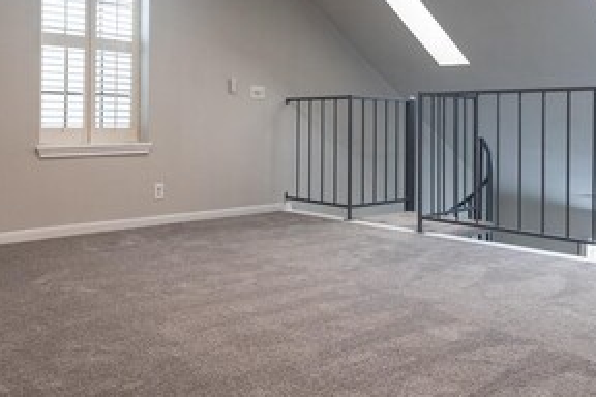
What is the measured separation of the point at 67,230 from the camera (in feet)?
13.6

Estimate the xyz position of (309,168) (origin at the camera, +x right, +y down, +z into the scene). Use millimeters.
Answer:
(92, -313, 5749)

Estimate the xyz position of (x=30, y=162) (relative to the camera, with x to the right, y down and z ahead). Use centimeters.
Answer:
(-182, -25, 392)

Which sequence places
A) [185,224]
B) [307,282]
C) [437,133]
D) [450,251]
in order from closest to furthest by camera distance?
1. [307,282]
2. [450,251]
3. [185,224]
4. [437,133]

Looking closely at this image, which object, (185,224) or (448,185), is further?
(448,185)

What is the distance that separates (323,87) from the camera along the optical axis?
235 inches

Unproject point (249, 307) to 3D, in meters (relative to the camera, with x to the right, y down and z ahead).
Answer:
(-0.22, 0.46, 2.68)

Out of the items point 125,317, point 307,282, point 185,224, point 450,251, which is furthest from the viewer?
point 185,224

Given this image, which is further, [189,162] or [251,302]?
[189,162]

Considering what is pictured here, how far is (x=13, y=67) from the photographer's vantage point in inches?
149

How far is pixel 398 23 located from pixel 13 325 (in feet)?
14.5

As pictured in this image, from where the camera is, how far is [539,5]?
4657mm

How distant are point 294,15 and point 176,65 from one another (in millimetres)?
1519

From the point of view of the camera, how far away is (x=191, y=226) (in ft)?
15.1

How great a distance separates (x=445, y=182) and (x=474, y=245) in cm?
319

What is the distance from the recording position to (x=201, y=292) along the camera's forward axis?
2883 millimetres

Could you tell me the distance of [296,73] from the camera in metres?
5.68

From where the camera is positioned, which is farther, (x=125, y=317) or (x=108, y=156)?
(x=108, y=156)

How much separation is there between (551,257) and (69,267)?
2.80 m

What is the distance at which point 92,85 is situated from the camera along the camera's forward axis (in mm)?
4303

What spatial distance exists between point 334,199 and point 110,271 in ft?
10.4

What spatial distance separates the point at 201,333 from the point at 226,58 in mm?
3196

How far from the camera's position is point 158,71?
4550mm
